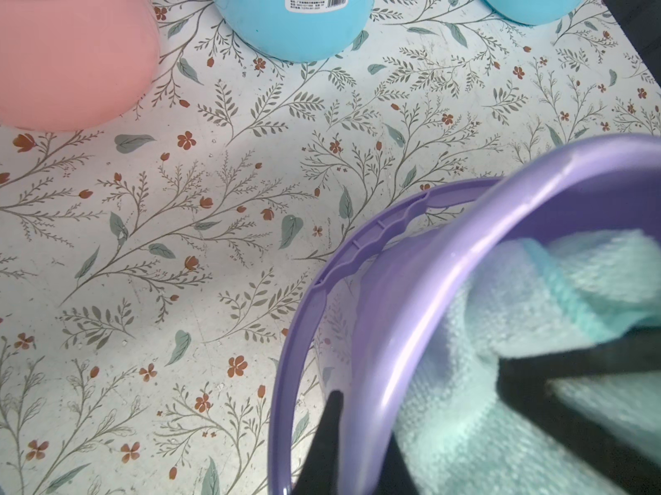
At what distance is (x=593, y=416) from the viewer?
0.226 ft

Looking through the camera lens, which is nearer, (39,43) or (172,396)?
(39,43)

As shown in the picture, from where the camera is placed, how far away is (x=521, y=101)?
328 mm

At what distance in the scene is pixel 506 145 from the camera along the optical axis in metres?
0.315

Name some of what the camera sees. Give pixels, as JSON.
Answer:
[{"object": "cloth", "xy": [598, 275]}]

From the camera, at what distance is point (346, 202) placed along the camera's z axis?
0.920 feet

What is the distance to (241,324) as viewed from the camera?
0.251 metres

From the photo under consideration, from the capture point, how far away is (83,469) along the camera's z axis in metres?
0.223

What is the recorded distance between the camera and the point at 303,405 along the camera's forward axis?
0.245 meters

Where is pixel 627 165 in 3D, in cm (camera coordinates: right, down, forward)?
(7.8, -2.0, 6.7)

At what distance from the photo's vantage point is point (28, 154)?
0.256 metres

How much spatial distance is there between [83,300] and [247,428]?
0.543ft

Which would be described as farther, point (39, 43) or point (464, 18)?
point (464, 18)

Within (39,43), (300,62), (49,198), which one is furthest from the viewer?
(300,62)

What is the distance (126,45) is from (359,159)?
20.4 cm

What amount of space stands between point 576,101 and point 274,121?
387 mm

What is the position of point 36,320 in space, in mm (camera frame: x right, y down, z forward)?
(-229, 54, 236)

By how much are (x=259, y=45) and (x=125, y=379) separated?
0.990 ft
